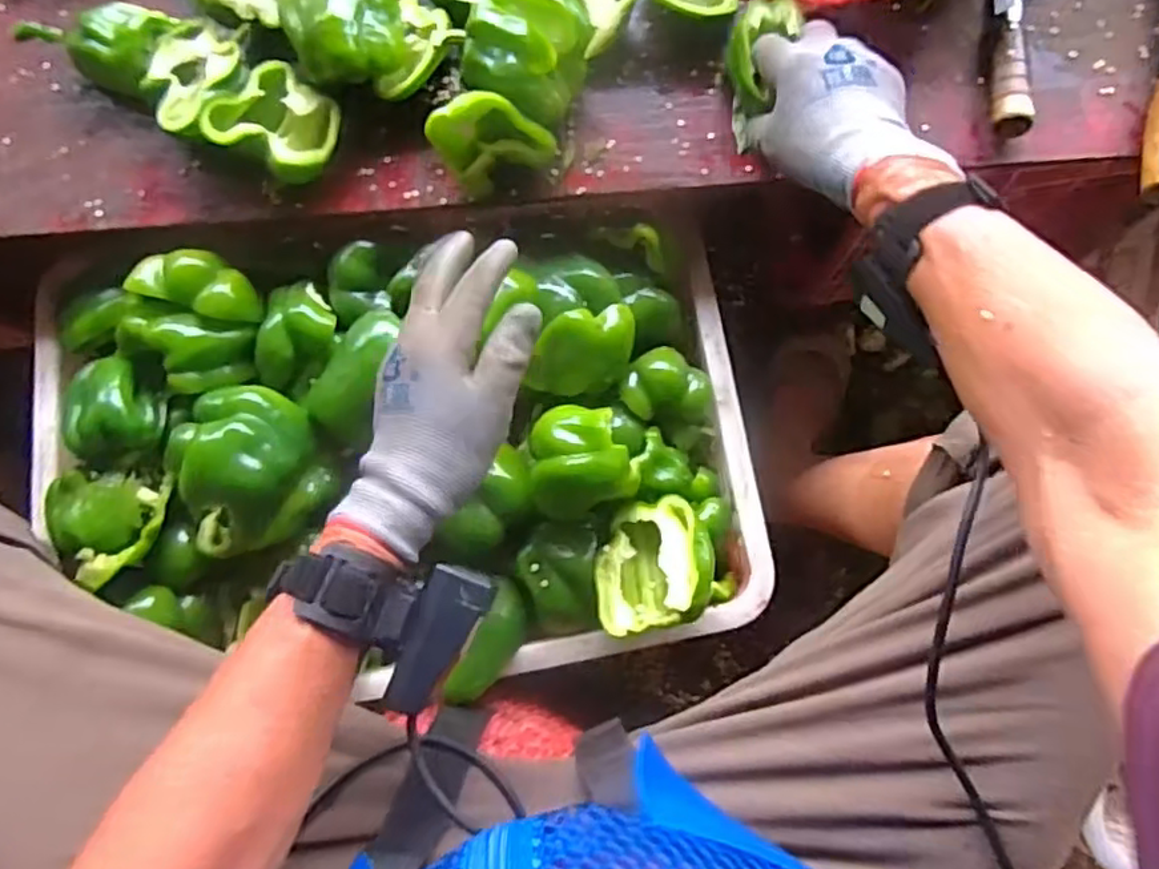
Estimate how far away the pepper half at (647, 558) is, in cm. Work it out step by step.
Endpoints: (641, 502), (641, 636)
True size ≈ 8.7 cm
Size in the image = 636 − 502 = 134 px
Focal length ≈ 770 px
Distance from the camera = focal length × true size ÷ size in the image = 770 × 8.7 ÷ 134 = 50.0 cm
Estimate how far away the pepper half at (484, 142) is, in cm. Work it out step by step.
Endpoints: (475, 90), (532, 173)
True size ≈ 6.8 cm
Size in the image = √((532 − 475)² + (173 − 90)²) = 101 px
Distance from the camera = focal length × true size ÷ size in the image = 770 × 6.8 ÷ 101 = 51.8 cm
